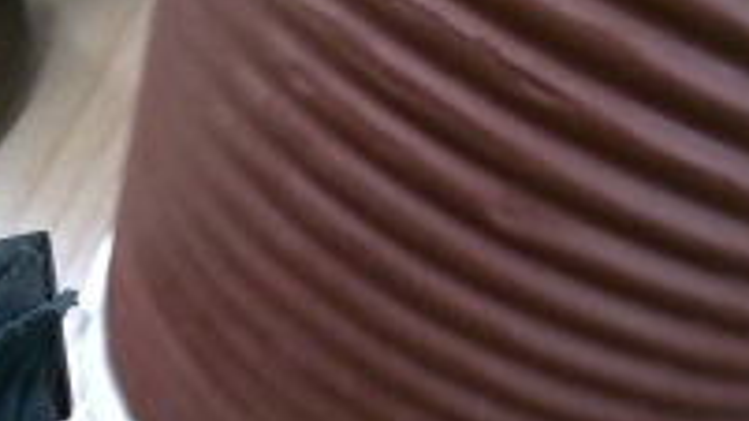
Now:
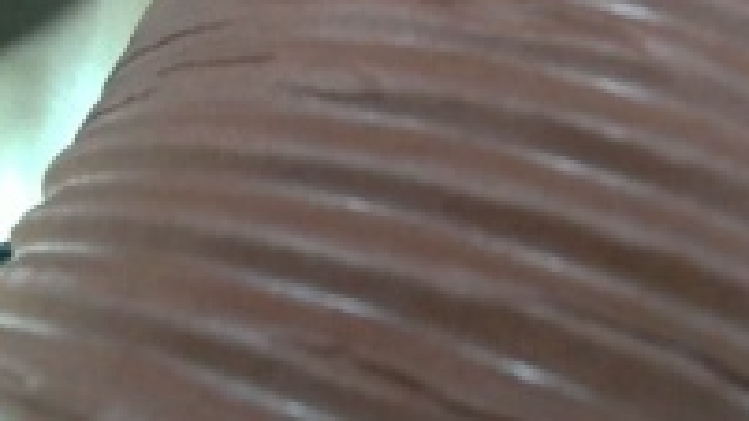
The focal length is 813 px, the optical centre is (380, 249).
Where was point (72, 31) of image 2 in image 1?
out of view
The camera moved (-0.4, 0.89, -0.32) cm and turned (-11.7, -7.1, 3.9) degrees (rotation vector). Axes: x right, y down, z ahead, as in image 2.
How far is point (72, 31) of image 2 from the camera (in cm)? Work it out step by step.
Same point in image 1: out of view, so can't triangulate
Depth ≈ 19.6 cm
